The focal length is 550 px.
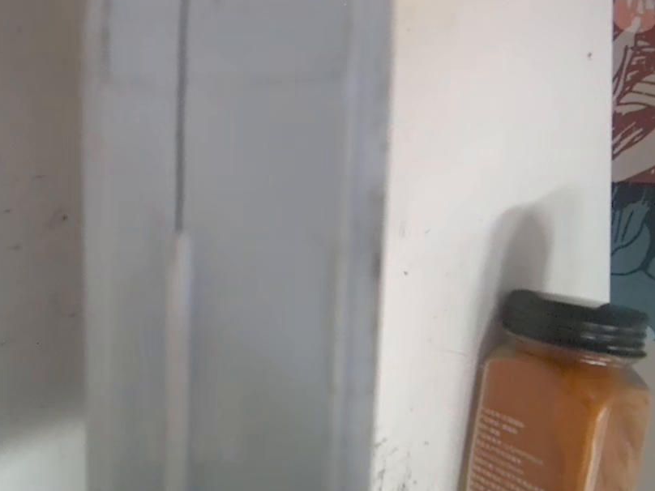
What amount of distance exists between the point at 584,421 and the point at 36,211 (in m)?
0.18

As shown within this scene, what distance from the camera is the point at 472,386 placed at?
0.22 m

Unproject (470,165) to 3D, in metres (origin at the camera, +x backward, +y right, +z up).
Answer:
(-0.201, 0.047, 0.026)

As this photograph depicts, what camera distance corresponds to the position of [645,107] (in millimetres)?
331

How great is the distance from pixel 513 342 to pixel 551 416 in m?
0.03

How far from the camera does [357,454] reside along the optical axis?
2.31 inches

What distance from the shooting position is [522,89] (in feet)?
0.71

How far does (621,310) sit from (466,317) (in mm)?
47

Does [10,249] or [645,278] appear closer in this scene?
[10,249]

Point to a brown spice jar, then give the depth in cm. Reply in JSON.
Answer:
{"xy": [552, 484], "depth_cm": 19.7}

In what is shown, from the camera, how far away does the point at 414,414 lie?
7.79 inches

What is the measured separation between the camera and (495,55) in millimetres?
203

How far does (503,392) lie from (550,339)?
0.02 meters

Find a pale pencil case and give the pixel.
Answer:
(232, 265)

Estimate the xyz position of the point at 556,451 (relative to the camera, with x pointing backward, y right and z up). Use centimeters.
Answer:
(-19.7, 7.3, -6.4)

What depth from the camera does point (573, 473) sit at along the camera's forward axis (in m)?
0.19

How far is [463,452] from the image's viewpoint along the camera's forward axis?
0.723 feet
